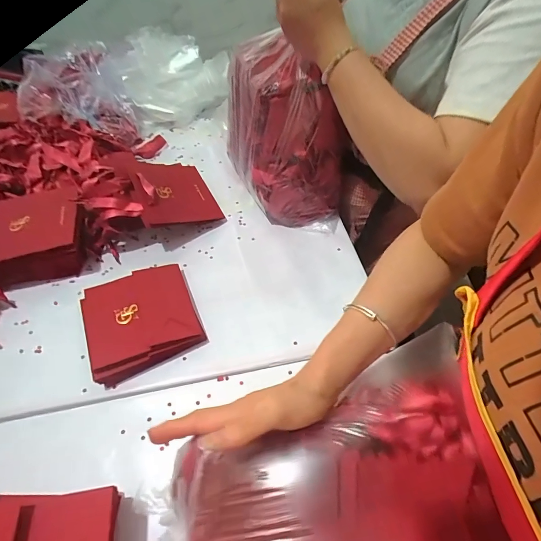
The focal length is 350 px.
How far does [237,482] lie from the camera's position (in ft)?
0.814

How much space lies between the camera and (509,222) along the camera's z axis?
0.632 ft

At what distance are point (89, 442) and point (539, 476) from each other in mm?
441

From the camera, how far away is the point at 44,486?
39.2cm

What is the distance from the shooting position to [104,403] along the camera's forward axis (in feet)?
1.442

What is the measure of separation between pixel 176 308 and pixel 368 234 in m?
0.361

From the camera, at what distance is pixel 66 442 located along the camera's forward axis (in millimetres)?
419

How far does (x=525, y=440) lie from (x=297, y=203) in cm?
47.8

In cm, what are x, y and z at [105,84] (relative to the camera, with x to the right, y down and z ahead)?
(-38.7, -43.6, 82.5)

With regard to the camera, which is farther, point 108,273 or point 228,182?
point 228,182

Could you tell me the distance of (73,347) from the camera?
1.605 ft

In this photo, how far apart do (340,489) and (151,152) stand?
74.1 cm

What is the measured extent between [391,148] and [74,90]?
729mm

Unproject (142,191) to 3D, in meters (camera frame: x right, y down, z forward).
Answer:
(-0.205, -0.127, 0.564)

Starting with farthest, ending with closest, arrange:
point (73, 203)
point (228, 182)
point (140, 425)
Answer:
point (228, 182)
point (73, 203)
point (140, 425)

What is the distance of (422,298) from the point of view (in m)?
0.322

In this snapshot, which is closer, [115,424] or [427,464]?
[427,464]

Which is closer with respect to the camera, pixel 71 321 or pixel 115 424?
pixel 115 424

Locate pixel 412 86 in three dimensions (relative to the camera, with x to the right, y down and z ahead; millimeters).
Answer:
(182, -235, 449)

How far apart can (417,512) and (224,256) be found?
1.397ft

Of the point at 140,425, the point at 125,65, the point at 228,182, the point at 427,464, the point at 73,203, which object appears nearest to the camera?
the point at 427,464

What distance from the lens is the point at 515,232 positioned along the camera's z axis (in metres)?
0.189

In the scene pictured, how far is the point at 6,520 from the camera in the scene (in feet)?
1.040
